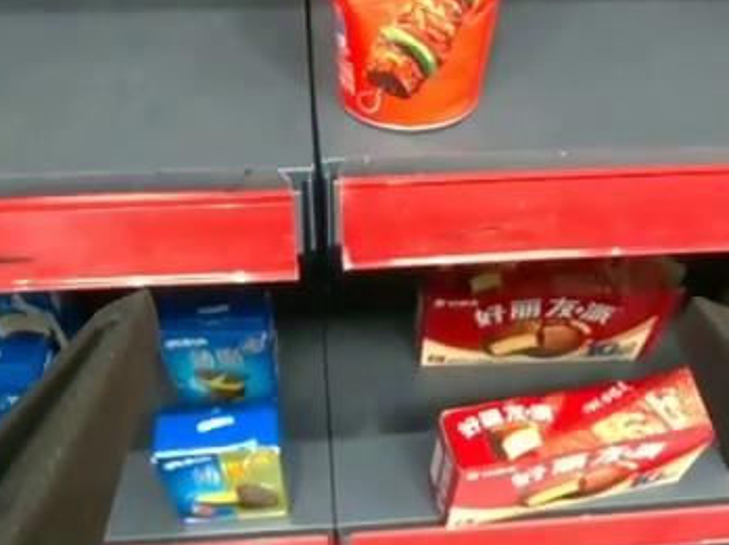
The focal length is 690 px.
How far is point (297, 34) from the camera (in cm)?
36.1
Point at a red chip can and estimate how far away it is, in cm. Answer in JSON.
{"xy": [416, 7], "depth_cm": 27.2}
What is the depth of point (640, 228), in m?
0.314
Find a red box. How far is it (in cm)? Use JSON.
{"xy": [537, 452], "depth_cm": 54.9}
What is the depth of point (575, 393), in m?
0.578
